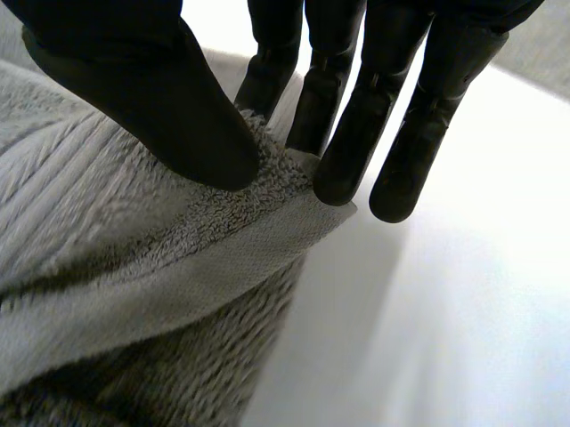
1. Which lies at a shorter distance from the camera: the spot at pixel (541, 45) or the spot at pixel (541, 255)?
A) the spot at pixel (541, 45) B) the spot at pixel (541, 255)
B
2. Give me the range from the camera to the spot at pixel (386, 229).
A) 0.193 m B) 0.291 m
A
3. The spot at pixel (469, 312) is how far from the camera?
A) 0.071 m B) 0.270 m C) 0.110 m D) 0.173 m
D
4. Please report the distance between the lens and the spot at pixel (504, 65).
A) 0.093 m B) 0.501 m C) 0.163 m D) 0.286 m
B
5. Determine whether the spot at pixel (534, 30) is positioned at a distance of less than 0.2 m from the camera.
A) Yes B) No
B
